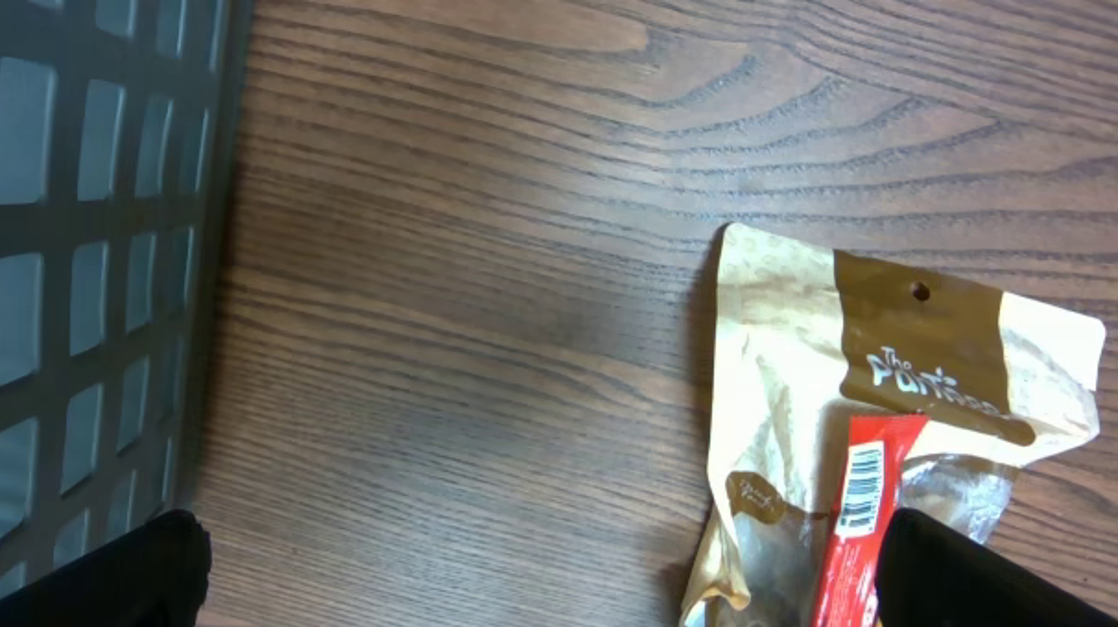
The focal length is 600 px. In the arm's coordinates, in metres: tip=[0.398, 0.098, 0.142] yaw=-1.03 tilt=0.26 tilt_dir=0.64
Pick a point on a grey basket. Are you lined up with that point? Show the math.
Grey basket: at (67, 277)
Going straight down, the gripper lands at: (538, 344)
Offset right in the picture ≈ -0.114 m
Offset up in the picture ≈ 0.035 m
Picture right, in the arm's axes = (cos(yaw), sin(yaw)) = (cos(-1.03), sin(-1.03)) = (0.515, -0.857)
Picture up, in the arm's axes = (-sin(yaw), cos(yaw)) = (0.857, 0.515)
Move = offset right * picture right + offset up * picture up = -0.114 * (0.515, -0.857) + 0.035 * (0.857, 0.515) = (-0.029, 0.116) m
New position = tip + move = (0.398, 0.098) + (-0.029, 0.116) = (0.369, 0.214) m
Distance to move = sqrt((-0.029)^2 + 0.116^2) = 0.120 m
Lined up (within 0.02 m)? 0.120 >= 0.02, so no
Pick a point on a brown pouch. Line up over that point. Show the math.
Brown pouch: at (860, 406)
Going straight down, the gripper lands at: (538, 344)
Offset right in the picture ≈ 0.109 m
Offset up in the picture ≈ -0.012 m
Picture right, in the arm's axes = (cos(yaw), sin(yaw)) = (cos(-1.03), sin(-1.03)) = (0.515, -0.857)
Picture up, in the arm's axes = (-sin(yaw), cos(yaw)) = (0.857, 0.515)
Move = offset right * picture right + offset up * picture up = 0.109 * (0.515, -0.857) + (-0.012) * (0.857, 0.515) = (0.046, -0.100) m
New position = tip + move = (0.398, 0.098) + (0.046, -0.100) = (0.444, -0.002) m
Distance to move = sqrt(0.046^2 + (-0.100)^2) = 0.110 m
Lined up already (within 0.02 m)? 0.110 >= 0.02, so no
